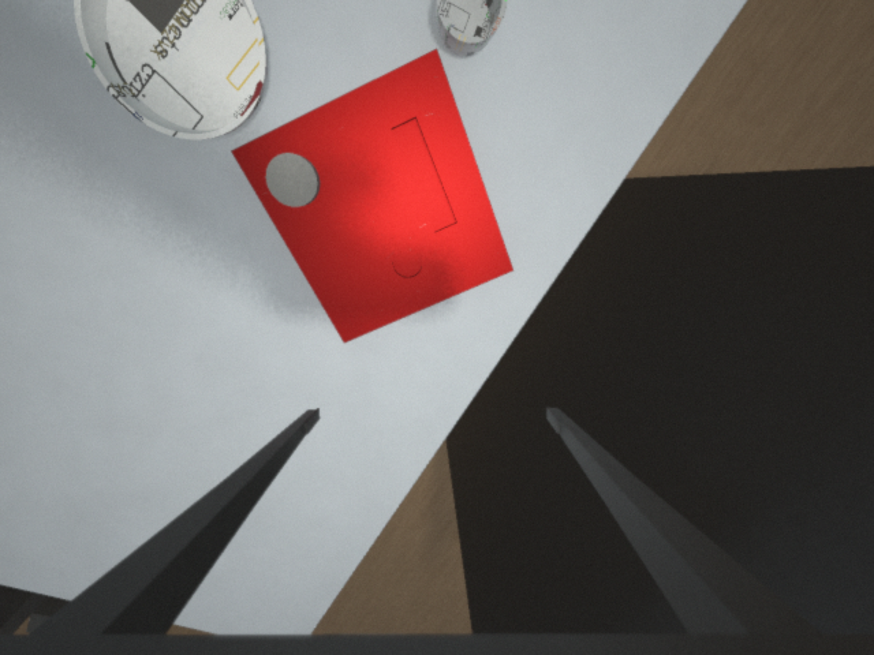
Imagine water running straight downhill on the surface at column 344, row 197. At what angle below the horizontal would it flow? 0°
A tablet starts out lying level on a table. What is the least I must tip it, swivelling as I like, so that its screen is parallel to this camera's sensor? 22°
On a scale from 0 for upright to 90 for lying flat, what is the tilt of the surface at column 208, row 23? 90°
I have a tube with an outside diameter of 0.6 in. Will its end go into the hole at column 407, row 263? yes
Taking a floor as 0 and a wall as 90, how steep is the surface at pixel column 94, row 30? 74°
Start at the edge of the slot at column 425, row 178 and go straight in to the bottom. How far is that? 0.3 in
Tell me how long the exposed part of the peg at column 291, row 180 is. 0.4 in
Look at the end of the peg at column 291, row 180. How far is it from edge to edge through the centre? 1.5 in
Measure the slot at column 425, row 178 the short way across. 0.8 in
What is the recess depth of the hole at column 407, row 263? 0.2 in
